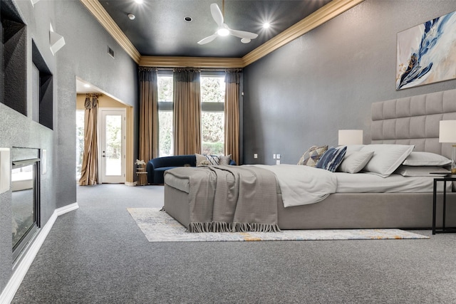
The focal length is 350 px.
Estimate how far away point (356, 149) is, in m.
4.281
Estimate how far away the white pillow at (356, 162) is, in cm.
380.7
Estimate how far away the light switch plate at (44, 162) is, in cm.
333.6
